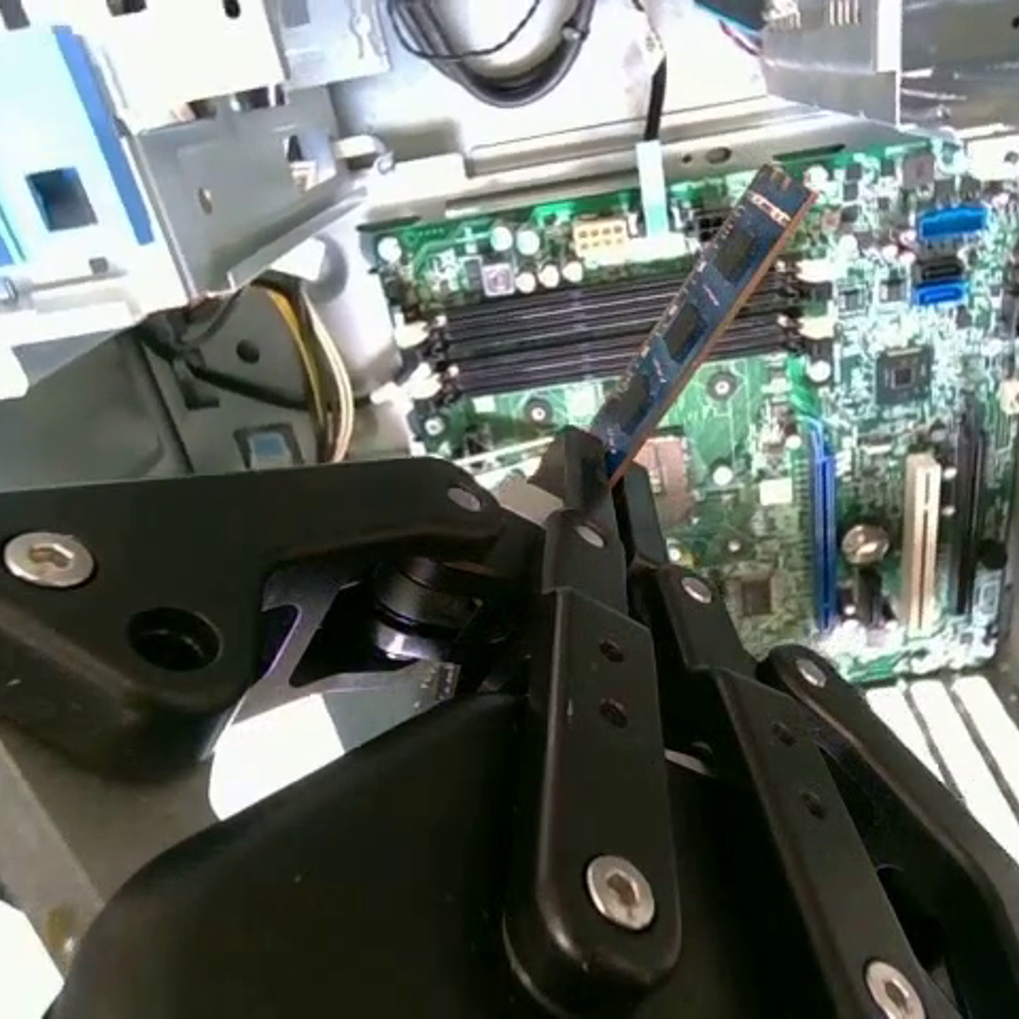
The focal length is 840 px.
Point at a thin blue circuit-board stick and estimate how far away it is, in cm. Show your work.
Location: (727, 274)
Endpoints: (605, 444), (792, 178)
Span in pixels = sqrt((792 - 605)**2 + (444 - 178)**2) = 325 px
True span ~ 5.5 cm
Distance from the camera = focal length * true span / span in pixels = 840 * 5.5 / 325 = 14.2 cm
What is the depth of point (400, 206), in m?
0.31
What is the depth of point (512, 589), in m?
0.11
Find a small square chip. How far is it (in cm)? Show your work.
Location: (901, 370)
Endpoints: (877, 376), (930, 376)
Span in pixels = 930 - 877 = 53 px
True span ~ 2.1 cm
Distance from the camera = focal length * true span / span in pixels = 840 * 2.1 / 53 = 33.3 cm
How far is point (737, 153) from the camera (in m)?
0.30
